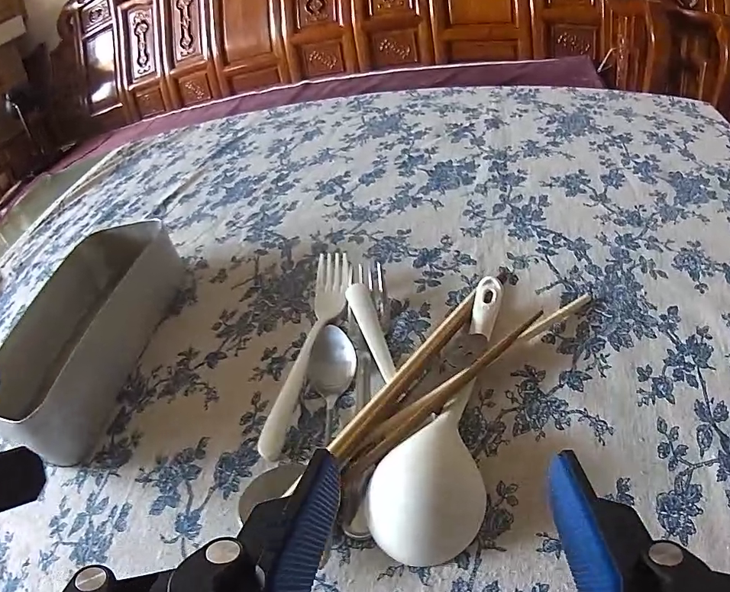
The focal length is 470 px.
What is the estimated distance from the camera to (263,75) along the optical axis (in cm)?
135.4

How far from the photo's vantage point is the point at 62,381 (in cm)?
25.5

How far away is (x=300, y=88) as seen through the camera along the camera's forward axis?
122.2cm

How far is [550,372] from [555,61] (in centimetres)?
108.7

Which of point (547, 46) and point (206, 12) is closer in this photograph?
point (547, 46)

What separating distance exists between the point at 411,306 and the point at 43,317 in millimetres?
328

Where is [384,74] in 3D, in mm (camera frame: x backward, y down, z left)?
(-1155, -590, -32)

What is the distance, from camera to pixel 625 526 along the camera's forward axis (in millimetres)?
74

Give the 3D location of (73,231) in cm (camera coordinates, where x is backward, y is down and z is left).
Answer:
(-58.2, -10.2, 42.4)

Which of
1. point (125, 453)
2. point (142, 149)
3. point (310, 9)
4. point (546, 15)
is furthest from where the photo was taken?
point (310, 9)

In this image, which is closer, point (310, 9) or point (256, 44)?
point (310, 9)

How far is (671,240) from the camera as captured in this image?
302mm

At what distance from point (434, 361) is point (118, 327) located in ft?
0.744

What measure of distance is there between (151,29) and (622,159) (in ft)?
5.435

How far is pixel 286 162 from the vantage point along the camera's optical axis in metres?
0.535

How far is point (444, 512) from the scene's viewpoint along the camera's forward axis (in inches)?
7.10

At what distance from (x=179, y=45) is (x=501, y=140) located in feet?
4.612

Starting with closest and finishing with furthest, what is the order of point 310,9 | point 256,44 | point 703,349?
point 703,349 → point 310,9 → point 256,44

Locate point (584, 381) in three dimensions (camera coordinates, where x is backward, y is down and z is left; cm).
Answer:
(-23.2, 4.5, -11.8)

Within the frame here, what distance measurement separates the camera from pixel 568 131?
1.543 feet

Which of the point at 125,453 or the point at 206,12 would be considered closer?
the point at 125,453

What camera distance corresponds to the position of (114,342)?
0.305 meters
